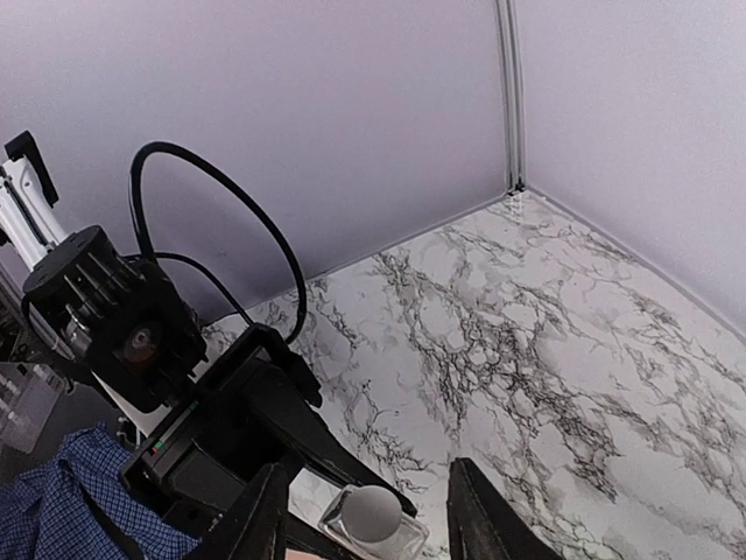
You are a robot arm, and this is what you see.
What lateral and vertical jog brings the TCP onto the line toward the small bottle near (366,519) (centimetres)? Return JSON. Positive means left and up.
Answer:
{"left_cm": 0.0, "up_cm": -0.7}
